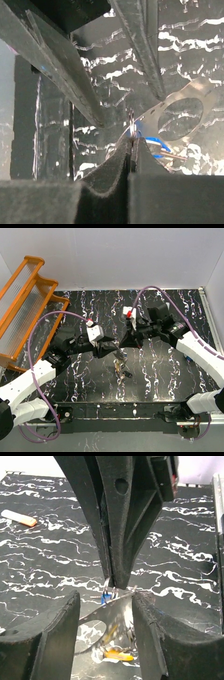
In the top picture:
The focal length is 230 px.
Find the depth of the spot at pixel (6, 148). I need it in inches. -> 18.3
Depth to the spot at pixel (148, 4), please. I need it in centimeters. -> 15.1
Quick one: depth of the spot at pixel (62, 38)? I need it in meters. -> 0.153
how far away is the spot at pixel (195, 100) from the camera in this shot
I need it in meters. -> 0.361
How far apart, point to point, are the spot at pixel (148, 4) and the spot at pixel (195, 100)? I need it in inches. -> 9.6
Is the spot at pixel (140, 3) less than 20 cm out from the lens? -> Yes
